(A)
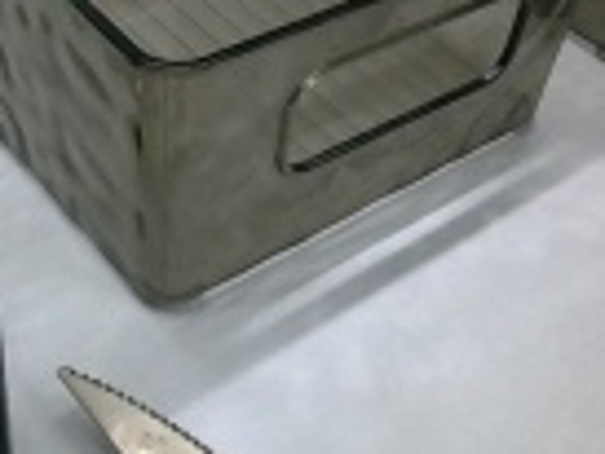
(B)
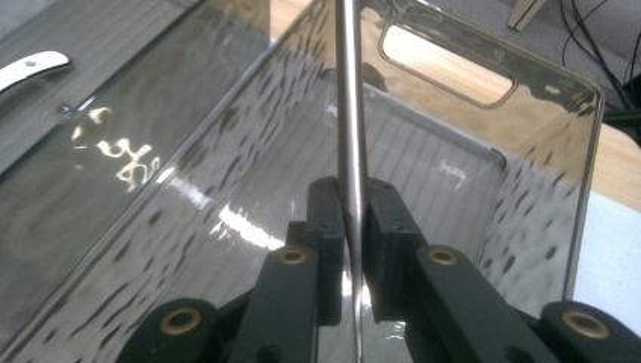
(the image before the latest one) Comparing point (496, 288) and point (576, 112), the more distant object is point (576, 112).
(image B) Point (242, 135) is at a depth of 6.4 in.
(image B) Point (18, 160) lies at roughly 4.5 in from the camera.
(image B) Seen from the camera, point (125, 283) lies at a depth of 5.0 in.
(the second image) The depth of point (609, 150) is 10.7 in.
